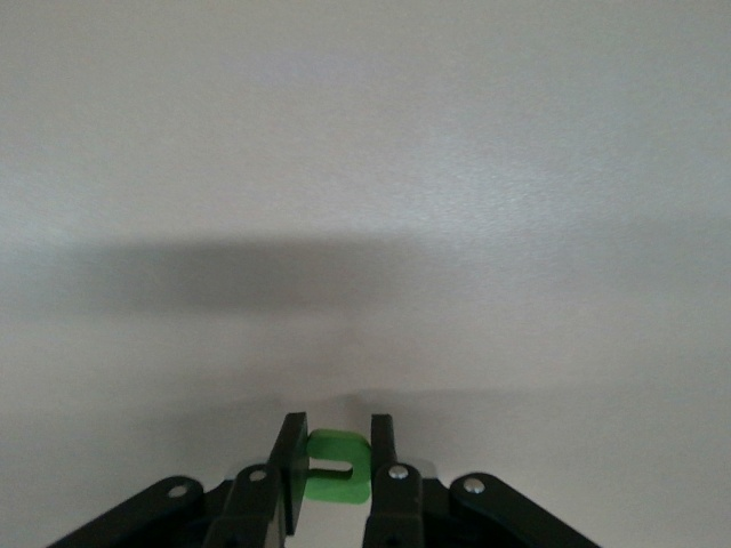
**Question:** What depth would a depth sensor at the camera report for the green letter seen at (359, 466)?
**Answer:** 149 millimetres.

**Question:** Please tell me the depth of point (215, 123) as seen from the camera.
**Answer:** 173 millimetres.

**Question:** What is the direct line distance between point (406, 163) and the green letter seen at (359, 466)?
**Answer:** 114 millimetres.

